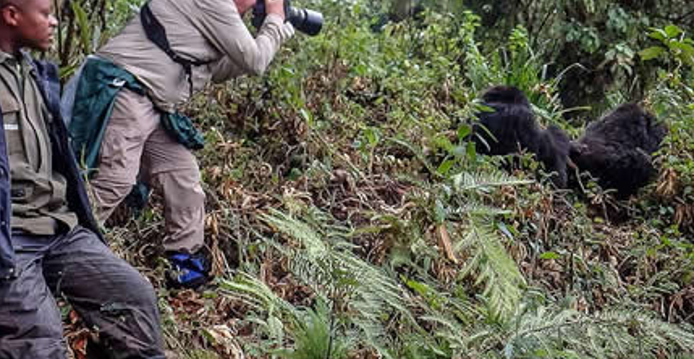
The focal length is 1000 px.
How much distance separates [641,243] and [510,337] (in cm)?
280

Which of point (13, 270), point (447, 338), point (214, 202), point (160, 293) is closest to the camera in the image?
point (13, 270)

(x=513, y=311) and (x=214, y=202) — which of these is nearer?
(x=513, y=311)

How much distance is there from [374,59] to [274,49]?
2693mm

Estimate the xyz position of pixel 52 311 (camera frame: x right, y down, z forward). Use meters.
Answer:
(-0.90, 0.40, 3.03)

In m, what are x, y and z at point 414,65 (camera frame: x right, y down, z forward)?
(0.50, -0.85, 7.48)

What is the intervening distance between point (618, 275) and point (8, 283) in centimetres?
332

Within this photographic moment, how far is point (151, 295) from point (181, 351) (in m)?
0.49

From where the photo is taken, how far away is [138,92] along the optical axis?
4.44 meters

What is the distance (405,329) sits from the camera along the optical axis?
3715 millimetres

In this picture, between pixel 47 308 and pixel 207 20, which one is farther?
pixel 207 20

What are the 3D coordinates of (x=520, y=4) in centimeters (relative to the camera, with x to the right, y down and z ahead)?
(187, -189, 1086)

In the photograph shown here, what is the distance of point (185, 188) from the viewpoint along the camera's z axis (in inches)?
179

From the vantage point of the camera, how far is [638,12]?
10.3 m

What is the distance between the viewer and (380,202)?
5.25 meters

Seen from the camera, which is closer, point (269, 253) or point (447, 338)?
point (447, 338)

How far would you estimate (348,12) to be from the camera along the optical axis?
820 centimetres

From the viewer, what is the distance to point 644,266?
543 centimetres

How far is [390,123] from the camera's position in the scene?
654 cm

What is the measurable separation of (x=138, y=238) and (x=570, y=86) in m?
6.66

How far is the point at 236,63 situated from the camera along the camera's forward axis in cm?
470

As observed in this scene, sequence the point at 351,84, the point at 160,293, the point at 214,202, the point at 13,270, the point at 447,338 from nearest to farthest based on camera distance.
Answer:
1. the point at 13,270
2. the point at 447,338
3. the point at 160,293
4. the point at 214,202
5. the point at 351,84

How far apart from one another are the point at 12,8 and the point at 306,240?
4.00ft
